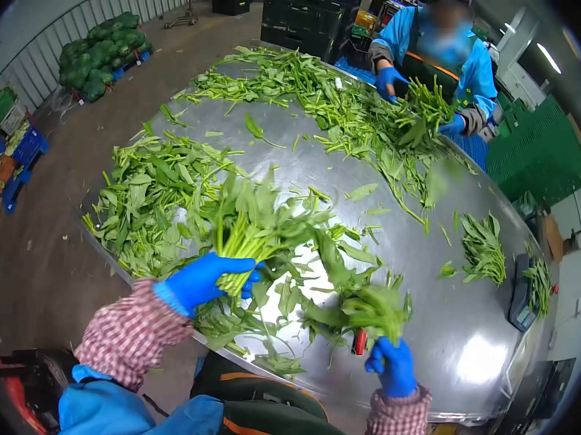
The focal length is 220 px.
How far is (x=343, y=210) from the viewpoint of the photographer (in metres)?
0.62

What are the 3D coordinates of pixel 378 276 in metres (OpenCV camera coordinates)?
(0.244, 0.163, 0.569)

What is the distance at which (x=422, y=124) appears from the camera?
569 mm

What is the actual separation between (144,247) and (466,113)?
44.28 inches

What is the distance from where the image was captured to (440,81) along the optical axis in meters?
0.60

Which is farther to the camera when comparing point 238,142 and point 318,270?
point 238,142

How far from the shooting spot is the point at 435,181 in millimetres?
723

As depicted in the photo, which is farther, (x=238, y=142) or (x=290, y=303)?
(x=238, y=142)

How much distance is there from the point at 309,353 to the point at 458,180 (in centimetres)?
90.0

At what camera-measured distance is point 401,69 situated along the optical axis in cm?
70.9

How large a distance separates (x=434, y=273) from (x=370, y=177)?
388 mm

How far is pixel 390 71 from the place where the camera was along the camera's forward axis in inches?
23.25

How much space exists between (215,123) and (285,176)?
0.32m

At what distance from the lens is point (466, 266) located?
64.6 cm

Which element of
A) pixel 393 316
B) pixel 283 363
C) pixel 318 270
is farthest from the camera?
pixel 318 270

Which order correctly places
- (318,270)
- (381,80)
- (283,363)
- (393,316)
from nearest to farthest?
(393,316) → (283,363) → (318,270) → (381,80)

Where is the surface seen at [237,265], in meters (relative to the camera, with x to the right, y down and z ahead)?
(-0.071, 0.066, 0.293)

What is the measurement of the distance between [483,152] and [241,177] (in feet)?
11.38

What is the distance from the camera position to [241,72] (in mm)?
774

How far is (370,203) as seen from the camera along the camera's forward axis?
0.65 metres

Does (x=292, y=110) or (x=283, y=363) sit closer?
(x=283, y=363)

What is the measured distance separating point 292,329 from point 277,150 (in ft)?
1.66

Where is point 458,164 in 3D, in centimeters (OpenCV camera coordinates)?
(79.4, -24.5, 80.5)
